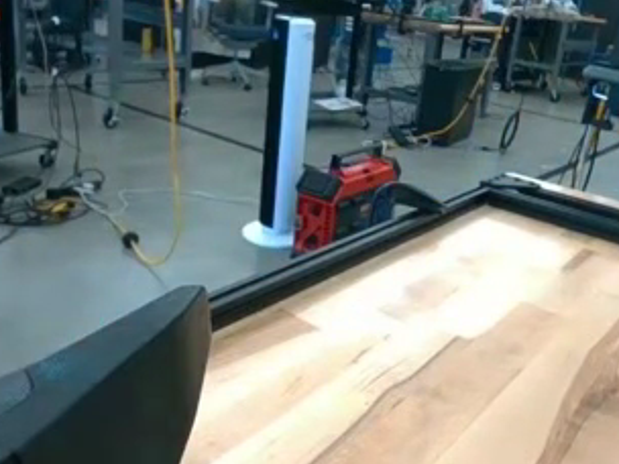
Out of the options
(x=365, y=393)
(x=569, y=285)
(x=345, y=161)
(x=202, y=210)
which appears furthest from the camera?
(x=202, y=210)

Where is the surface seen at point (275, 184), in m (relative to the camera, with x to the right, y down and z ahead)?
(-0.131, -0.198, 2.725)

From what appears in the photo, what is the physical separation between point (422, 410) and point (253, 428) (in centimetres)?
10.7

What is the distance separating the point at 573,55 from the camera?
5.104 metres

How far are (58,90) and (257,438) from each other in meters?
3.926

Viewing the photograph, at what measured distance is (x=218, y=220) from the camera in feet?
9.375

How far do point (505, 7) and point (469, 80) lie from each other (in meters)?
0.850

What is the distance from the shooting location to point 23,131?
350.3 cm

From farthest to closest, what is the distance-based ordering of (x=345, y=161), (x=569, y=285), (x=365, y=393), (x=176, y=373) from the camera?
(x=345, y=161) > (x=569, y=285) > (x=365, y=393) > (x=176, y=373)

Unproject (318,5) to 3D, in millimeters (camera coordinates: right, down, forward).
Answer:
(52, -1197, 3431)

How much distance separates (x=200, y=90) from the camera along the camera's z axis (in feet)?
16.695

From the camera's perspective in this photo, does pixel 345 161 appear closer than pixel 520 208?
No

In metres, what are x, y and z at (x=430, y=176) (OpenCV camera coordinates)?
(0.657, -0.303, 3.505)

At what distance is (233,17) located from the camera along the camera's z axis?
4693mm

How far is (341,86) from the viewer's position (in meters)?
4.661

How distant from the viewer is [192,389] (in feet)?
0.331

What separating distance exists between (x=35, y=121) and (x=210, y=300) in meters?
3.507

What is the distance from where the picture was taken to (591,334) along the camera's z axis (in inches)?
20.47

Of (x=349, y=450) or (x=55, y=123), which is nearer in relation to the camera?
(x=349, y=450)

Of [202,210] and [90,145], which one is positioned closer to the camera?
[202,210]

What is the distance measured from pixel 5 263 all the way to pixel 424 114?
287.4cm

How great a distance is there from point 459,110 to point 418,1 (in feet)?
3.429

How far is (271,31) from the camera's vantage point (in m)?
2.571
